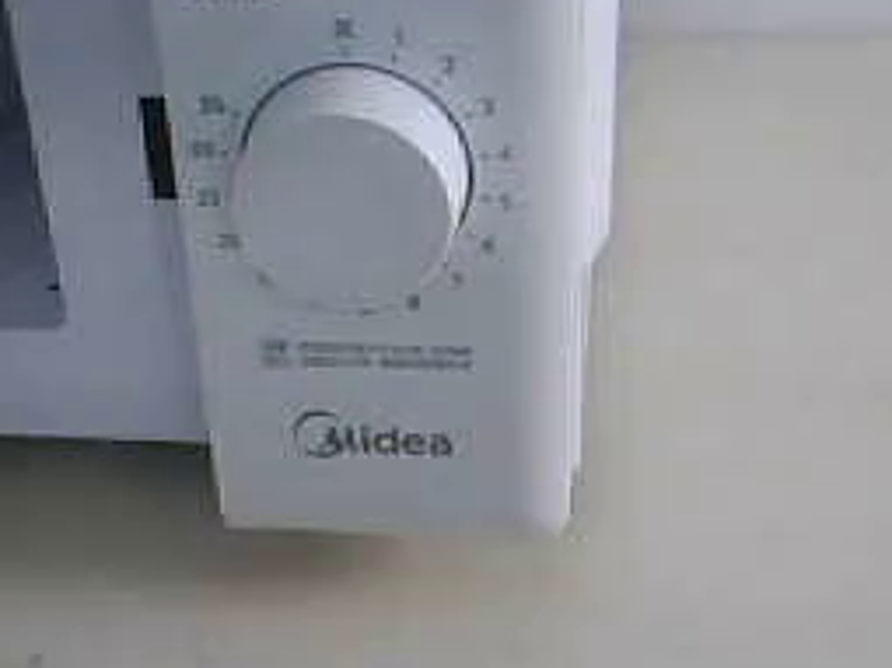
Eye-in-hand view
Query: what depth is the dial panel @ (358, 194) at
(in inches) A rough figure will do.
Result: 13 in
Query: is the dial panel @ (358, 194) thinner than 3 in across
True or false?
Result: true
